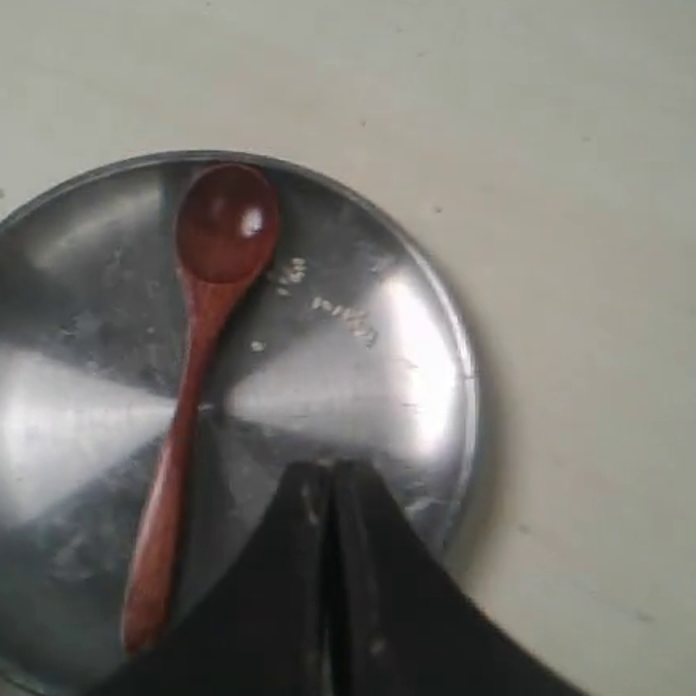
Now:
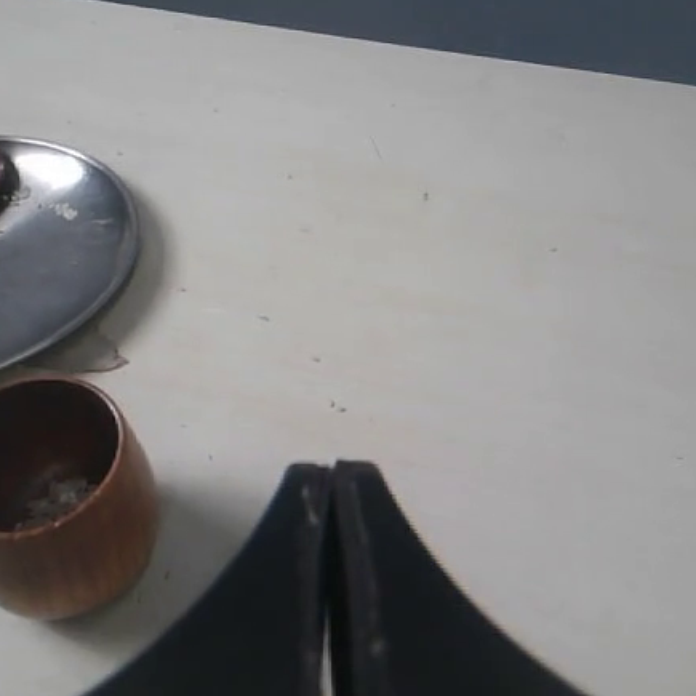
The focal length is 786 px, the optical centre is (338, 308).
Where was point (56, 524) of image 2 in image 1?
out of view
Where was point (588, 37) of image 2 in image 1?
out of view
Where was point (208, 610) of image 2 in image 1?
on the gripper
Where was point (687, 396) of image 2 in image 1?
out of view
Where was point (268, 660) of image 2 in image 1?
on the gripper
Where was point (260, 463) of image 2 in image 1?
out of view
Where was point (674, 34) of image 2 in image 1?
out of view
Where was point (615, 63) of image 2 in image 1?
out of view
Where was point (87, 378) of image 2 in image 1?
hidden
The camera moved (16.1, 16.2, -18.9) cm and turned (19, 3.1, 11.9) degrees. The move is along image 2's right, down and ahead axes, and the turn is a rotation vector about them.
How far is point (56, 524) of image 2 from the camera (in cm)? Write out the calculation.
In image 1: out of view, so can't triangulate
Estimated depth ≈ 25.9 cm
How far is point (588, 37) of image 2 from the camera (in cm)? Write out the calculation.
In image 1: out of view, so can't triangulate
Estimated depth ≈ 67.9 cm
